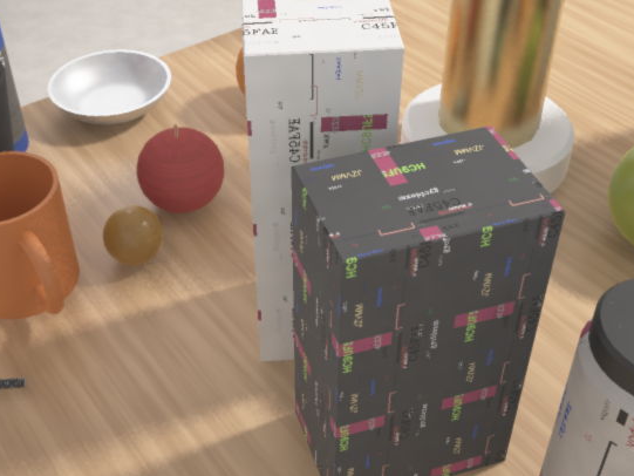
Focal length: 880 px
[request] Estimate depth: the surface at (148, 213).
[reply] 57.3 cm
[request] how far away is the box located at (415, 307) from the surface at (551, 312)
[reply] 21.7 cm
[request] Estimate the camera's range to the bowl located at (109, 86).
[reply] 74.5 cm
